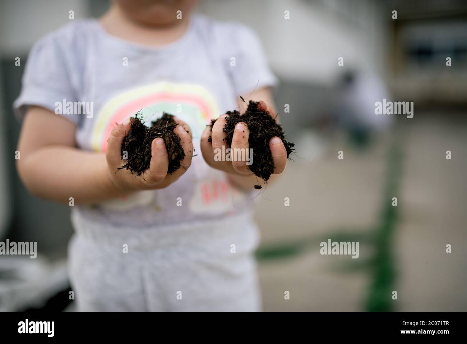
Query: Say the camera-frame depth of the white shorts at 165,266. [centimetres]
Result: Looks like 69.7 centimetres.
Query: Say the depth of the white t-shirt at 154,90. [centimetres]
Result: Looks like 69.4 centimetres.
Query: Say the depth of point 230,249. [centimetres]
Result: Looks like 73.2 centimetres.
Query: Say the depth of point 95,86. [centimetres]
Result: Looks like 68.3 centimetres.
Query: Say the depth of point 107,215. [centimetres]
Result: Looks like 69.3 centimetres.
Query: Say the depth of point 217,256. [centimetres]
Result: Looks like 72.1 centimetres.
